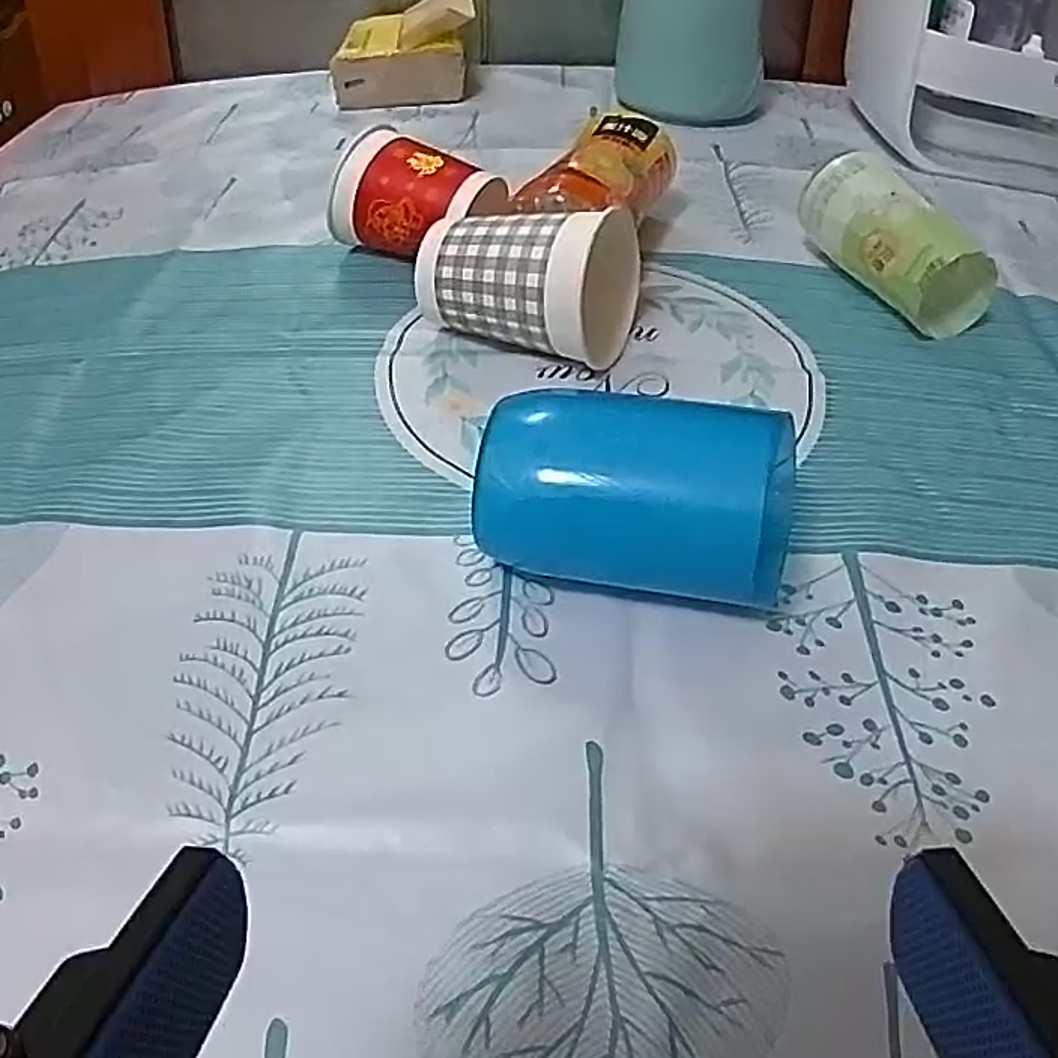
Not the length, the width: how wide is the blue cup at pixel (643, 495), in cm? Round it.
6
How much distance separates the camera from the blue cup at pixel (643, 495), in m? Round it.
0.28
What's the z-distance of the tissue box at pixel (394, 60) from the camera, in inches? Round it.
24
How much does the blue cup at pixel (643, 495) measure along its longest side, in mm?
100
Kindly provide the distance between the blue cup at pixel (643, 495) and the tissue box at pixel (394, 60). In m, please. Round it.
0.52
